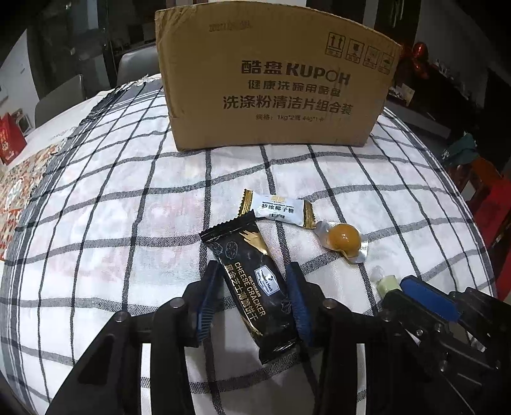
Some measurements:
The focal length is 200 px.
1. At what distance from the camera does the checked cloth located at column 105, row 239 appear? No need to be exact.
Around 13 centimetres.
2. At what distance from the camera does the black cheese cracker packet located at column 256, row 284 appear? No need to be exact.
Around 11 centimetres.
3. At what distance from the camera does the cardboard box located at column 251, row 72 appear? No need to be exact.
Around 13 centimetres.
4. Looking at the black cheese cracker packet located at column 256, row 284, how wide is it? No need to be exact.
Around 3 centimetres.
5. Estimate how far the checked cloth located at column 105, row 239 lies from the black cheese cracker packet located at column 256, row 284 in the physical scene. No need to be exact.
Around 13 centimetres.
